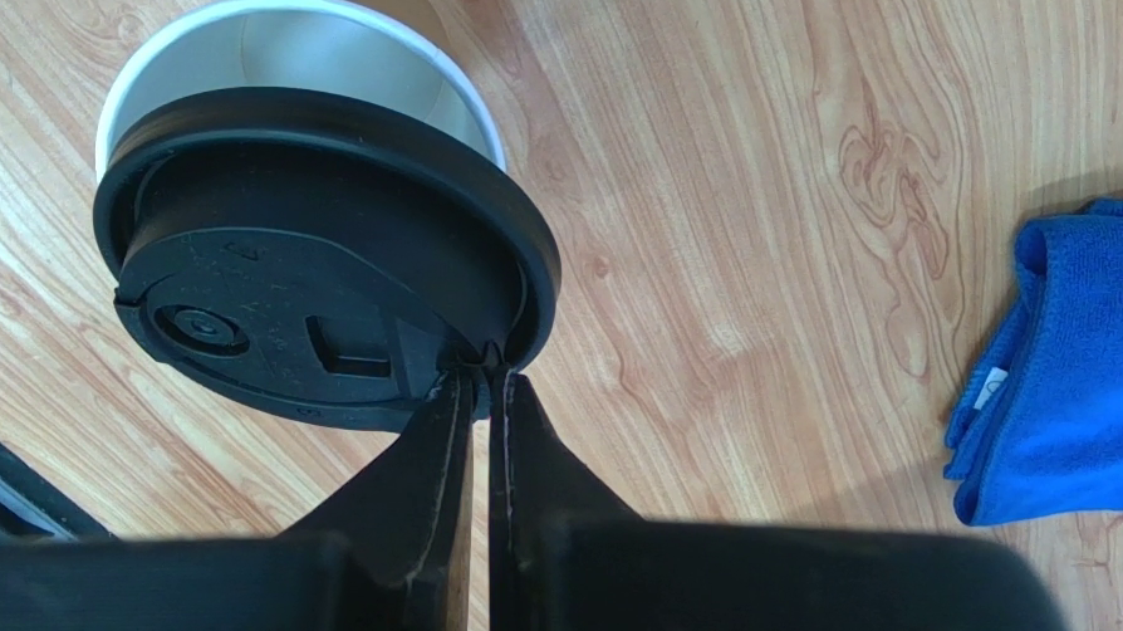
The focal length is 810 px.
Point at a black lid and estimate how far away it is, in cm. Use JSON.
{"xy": [333, 258], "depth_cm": 13.0}
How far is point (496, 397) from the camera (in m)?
0.125
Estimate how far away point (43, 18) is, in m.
0.243
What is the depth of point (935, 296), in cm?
32.0
